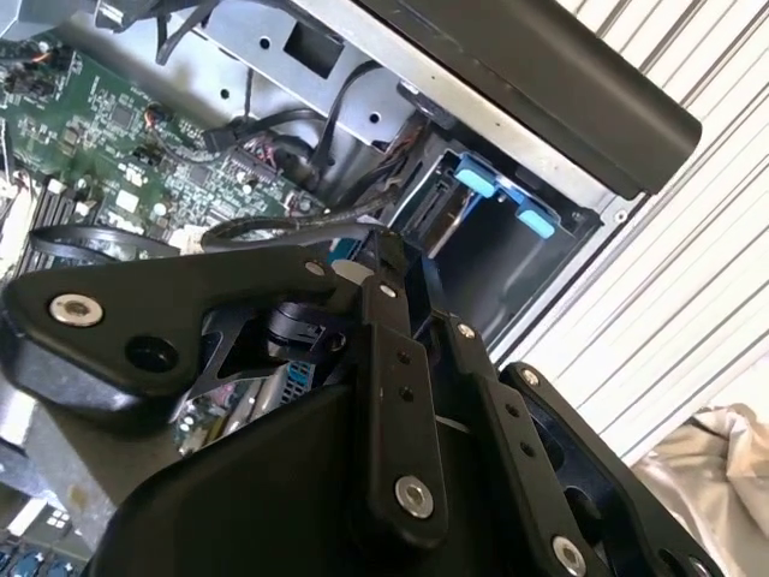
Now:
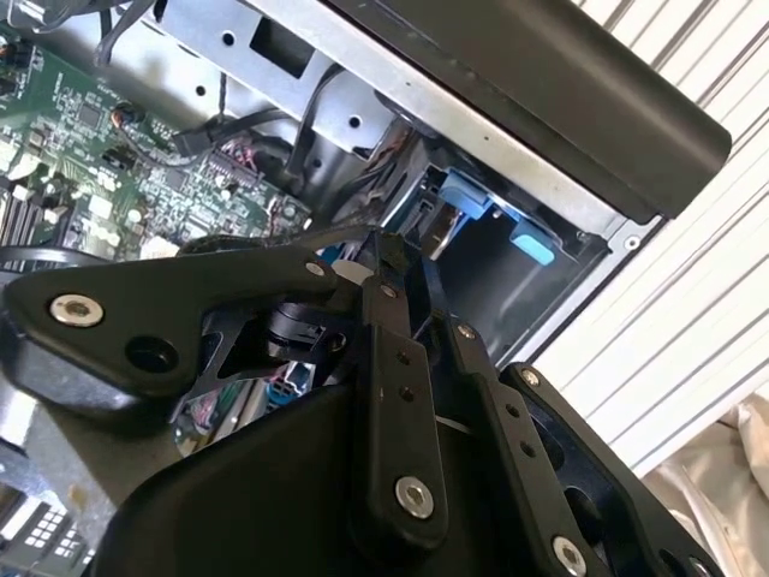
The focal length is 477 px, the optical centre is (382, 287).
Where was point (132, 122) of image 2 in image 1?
[162, 121]
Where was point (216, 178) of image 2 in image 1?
[238, 174]
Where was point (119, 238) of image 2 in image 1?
[143, 231]
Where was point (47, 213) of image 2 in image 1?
[79, 205]
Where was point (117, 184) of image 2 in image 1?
[143, 180]
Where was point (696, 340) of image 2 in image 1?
[680, 330]
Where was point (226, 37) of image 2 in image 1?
[263, 42]
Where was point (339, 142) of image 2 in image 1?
[360, 136]
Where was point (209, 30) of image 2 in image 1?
[248, 36]
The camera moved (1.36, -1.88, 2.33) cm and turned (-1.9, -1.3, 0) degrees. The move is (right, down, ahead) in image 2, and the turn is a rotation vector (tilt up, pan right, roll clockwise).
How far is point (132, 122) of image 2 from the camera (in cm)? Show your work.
Match in image 1: (162, 121)
Lens distortion: small
With the camera's turn undone = (162, 121) rotated by (1.9, 1.3, 0) degrees = (172, 105)
Disparity in x = 172 - 132 = 40 px
Pixels from centre = 172 - 382 = -210 px
Depth = (focal length * move right - pixels from centre * move ahead) / disparity = (477 * 1.36 - (-210) * 2.33) / 40 = (648.72 - (-489.3)) / 40 = 1138.02 / 40 = 28.5 cm
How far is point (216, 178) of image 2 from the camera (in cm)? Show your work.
Match in image 1: (238, 174)
Lens distortion: small
With the camera's turn undone = (238, 174) rotated by (1.9, 1.3, 0) degrees = (249, 158)
Disparity in x = 249 - 216 = 33 px
Pixels from centre = 249 - 382 = -133 px
Depth = (focal length * move right - pixels from centre * move ahead) / disparity = (477 * 1.36 - (-133) * 2.33) / 33 = (648.72 - (-309.89)) / 33 = 958.61 / 33 = 29.0 cm
